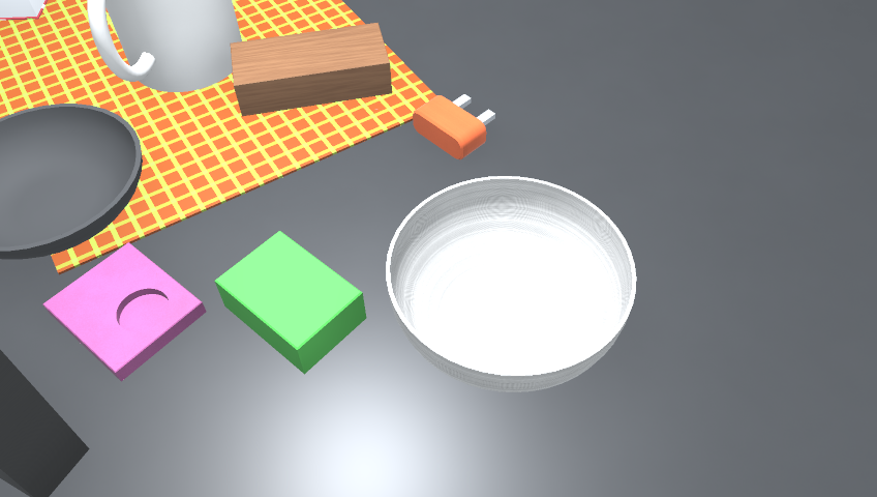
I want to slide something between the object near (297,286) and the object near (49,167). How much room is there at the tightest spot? 7.7 centimetres
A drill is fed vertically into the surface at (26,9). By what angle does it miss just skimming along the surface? 0 deg
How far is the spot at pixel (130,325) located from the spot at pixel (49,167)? 14.2 centimetres
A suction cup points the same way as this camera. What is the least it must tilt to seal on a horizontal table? 39 deg
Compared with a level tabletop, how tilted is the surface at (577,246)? 57 deg
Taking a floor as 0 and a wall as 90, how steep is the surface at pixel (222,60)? 90 deg
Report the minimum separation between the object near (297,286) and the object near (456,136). 12.3 centimetres
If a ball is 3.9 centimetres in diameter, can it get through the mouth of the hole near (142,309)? No
